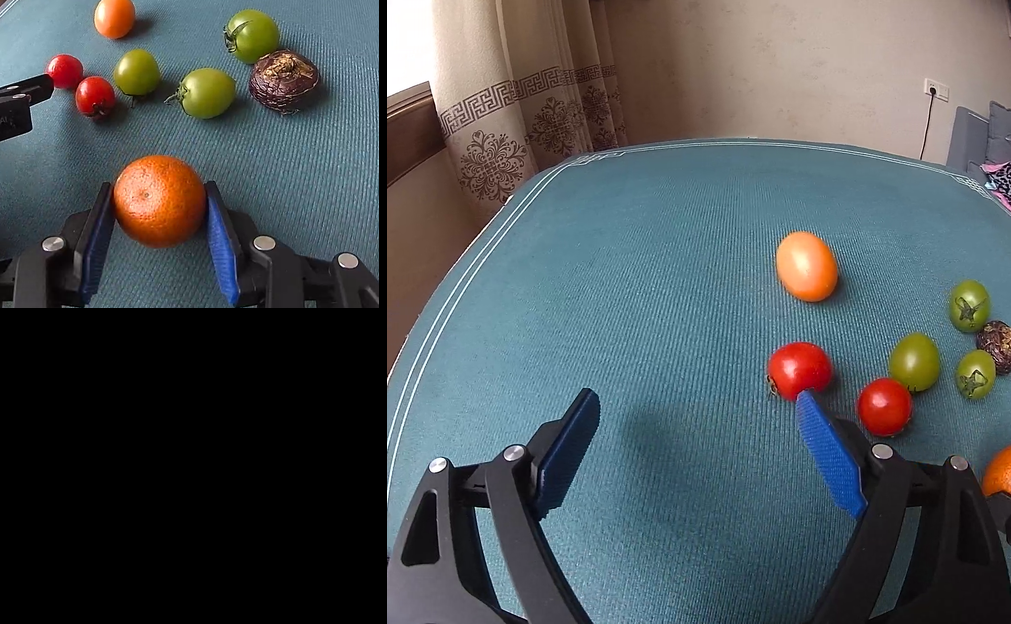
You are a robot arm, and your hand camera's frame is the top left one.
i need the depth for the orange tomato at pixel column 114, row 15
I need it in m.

0.206 m

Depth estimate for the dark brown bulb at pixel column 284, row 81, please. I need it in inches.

5.5 in

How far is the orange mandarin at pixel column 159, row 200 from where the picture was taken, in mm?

102 mm

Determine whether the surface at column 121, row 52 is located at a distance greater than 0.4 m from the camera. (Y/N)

N

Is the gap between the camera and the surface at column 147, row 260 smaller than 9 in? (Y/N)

Y

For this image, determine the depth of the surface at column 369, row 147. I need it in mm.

131 mm

